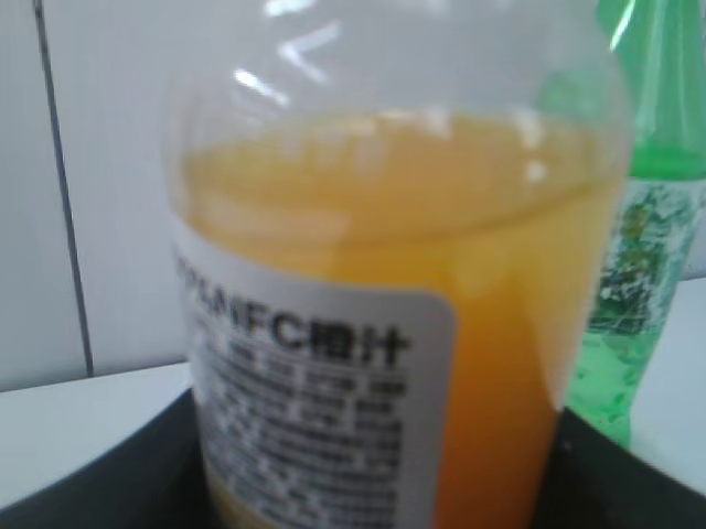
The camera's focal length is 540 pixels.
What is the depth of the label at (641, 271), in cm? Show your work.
Physical size ≈ 5.8 cm
Endpoints: (622, 334), (670, 182)
Size in the image = sqrt((670 - 622)^2 + (334 - 182)^2) = 159 px
Distance = focal length * physical size / size in the image = 540 * 5.8 / 159 = 19.7 cm
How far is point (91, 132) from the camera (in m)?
0.269
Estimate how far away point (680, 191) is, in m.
0.186
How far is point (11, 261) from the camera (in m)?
0.283
